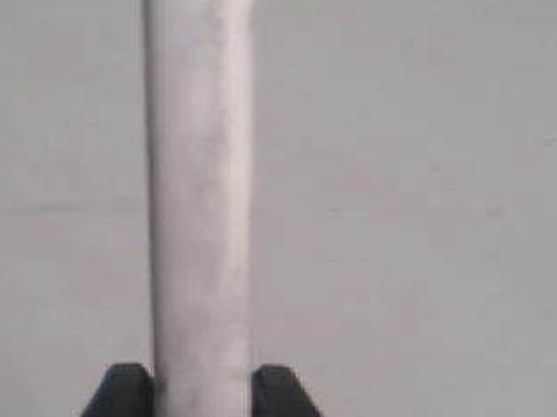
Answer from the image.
the surface at (445, 206)/the handle seen at (199, 115) farther from lens: The surface at (445, 206)
camera range to the surface at (531, 228): 33.6cm
the surface at (359, 18) range from camera: 41.0cm
distance camera to the surface at (262, 24): 41.3cm
the surface at (47, 174) depth from viewpoint: 36.9cm
depth offset the surface at (513, 2) relative to the surface at (77, 272): 7.0cm
